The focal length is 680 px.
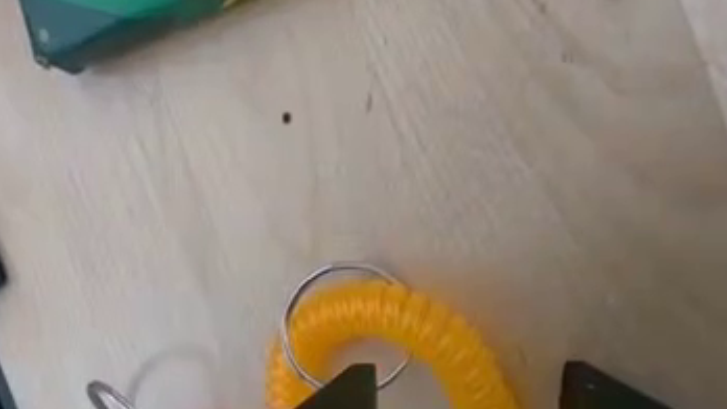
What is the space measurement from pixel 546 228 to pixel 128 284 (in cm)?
9.8

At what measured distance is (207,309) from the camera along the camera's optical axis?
143mm

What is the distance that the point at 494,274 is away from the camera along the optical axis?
0.108 metres

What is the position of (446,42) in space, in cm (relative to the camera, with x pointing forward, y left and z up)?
(10.8, -1.3, 2.5)

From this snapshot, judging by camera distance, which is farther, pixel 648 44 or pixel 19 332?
pixel 19 332

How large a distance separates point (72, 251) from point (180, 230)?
37 millimetres

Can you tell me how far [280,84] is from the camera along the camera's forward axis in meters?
0.126

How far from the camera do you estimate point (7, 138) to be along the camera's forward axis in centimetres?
17.0

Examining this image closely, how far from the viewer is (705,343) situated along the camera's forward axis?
0.092 metres

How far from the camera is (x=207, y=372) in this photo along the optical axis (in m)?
0.145

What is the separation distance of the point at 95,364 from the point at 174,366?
0.028 meters

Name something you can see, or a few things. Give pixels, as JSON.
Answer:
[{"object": "yellow coil band", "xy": [431, 407]}]

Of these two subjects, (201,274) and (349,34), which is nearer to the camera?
(349,34)

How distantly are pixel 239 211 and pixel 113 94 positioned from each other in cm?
4.0

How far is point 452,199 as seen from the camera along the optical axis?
0.111 meters

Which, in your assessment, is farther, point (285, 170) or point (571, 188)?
point (285, 170)

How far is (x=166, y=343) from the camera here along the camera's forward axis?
0.151 meters

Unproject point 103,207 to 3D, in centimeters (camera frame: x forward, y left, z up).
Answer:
(15.5, 5.8, -0.1)
